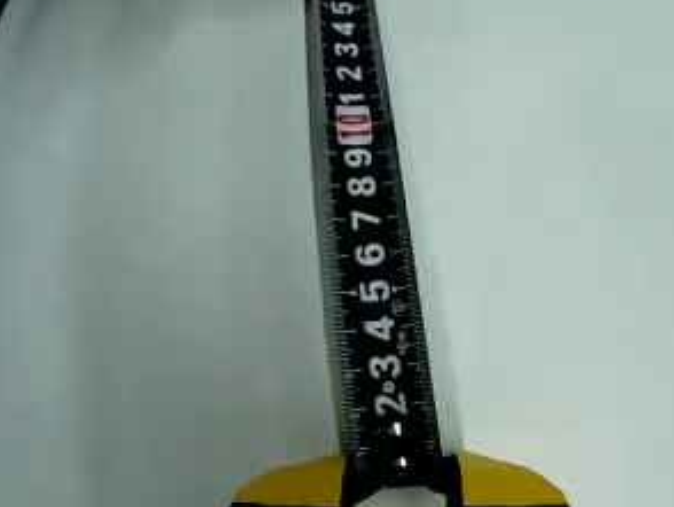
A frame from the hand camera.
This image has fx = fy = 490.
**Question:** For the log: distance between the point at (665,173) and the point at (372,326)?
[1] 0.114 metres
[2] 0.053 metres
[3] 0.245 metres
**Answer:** 1

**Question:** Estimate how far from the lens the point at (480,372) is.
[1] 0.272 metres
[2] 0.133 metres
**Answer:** 2

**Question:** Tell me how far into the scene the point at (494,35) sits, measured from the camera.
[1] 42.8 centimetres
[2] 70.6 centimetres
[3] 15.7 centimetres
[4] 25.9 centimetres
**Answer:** 3

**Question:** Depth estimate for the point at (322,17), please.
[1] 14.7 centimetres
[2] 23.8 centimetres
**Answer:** 1

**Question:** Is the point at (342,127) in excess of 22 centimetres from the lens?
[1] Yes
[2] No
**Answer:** 2

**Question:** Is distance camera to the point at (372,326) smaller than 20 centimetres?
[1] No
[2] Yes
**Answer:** 2

